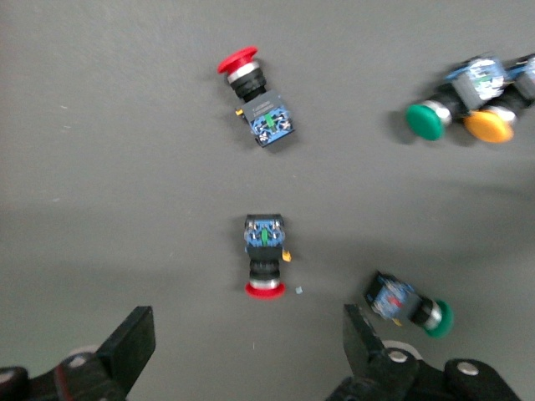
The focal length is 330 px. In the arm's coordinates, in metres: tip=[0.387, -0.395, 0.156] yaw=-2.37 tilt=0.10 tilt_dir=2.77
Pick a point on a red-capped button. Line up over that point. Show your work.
Red-capped button: pixel (265, 260)
Going straight down, the gripper lands at: (252, 246)
Gap right in the picture ≈ 0.012 m
Gap up in the picture ≈ -0.014 m
Picture right, in the arm's axes = (cos(yaw), sin(yaw)) = (cos(-2.37), sin(-2.37)) = (-0.717, -0.697)
Picture up, in the arm's axes = (-sin(yaw), cos(yaw)) = (0.697, -0.717)
Move = gap right * picture right + gap up * picture up = 0.012 * (-0.717, -0.697) + (-0.014) * (0.697, -0.717) = (-0.018, 0.002) m
Goal = tip + move = (0.387, -0.395) + (-0.018, 0.002) = (0.369, -0.393) m
Length of the move = sqrt((-0.018)^2 + 0.002^2) = 0.018 m
Lined up before the move (within 0.02 m)? 0.018 < 0.02, so yes
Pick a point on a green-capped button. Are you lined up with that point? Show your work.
Green-capped button: pixel (426, 122)
Going straight down, the gripper lands at: (252, 246)
Gap right in the picture ≈ 0.158 m
Gap up in the picture ≈ 0.109 m
Picture right, in the arm's axes = (cos(yaw), sin(yaw)) = (cos(-2.37), sin(-2.37)) = (-0.717, -0.697)
Picture up, in the arm's axes = (-sin(yaw), cos(yaw)) = (0.697, -0.717)
Move = gap right * picture right + gap up * picture up = 0.158 * (-0.717, -0.697) + 0.109 * (0.697, -0.717) = (-0.037, -0.188) m
Goal = tip + move = (0.387, -0.395) + (-0.037, -0.188) = (0.350, -0.583) m
Length of the move = sqrt((-0.037)^2 + (-0.188)^2) = 0.192 m
Lined up (within 0.02 m)? 0.192 >= 0.02, so no
